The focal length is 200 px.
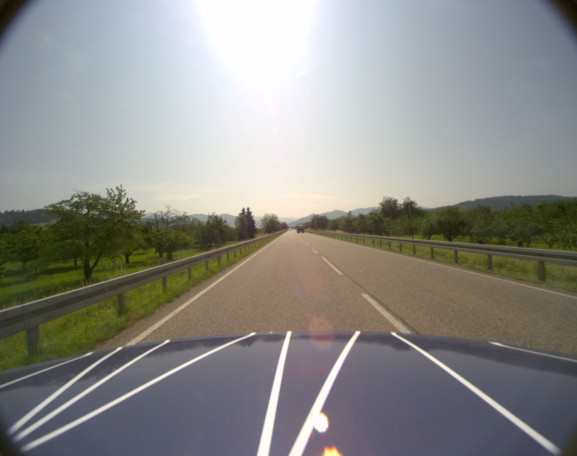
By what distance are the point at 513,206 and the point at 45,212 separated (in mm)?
68650

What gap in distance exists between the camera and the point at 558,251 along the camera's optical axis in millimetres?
21565

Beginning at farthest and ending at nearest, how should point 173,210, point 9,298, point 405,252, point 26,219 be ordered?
point 26,219
point 173,210
point 9,298
point 405,252

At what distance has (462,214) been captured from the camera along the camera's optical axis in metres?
29.7

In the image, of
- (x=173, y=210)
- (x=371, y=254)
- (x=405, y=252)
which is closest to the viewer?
(x=371, y=254)

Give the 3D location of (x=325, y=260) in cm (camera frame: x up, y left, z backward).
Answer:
(-152, -178, -1005)

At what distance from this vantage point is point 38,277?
25.4 metres

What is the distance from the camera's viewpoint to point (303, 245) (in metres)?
19.8

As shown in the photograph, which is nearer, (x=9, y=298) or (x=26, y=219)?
(x=9, y=298)

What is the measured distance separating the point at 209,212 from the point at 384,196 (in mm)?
58309

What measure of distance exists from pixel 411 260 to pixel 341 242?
448 inches

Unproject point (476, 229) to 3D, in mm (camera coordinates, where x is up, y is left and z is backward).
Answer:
(36, -24033, -26012)

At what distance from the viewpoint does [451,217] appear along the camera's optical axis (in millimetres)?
29423

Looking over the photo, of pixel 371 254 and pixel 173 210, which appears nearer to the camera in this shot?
pixel 371 254

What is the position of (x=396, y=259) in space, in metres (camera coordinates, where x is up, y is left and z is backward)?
(-1.41, -5.07, -9.63)

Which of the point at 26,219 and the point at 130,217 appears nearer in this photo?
the point at 130,217

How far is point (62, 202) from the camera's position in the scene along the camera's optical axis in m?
21.3

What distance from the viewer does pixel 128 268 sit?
29197mm

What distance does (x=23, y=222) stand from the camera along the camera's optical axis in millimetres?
73995

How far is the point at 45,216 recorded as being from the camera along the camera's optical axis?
65.7 ft

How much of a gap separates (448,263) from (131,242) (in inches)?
1141

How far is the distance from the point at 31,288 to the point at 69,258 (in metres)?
6.62

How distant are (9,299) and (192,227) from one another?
44.2 metres
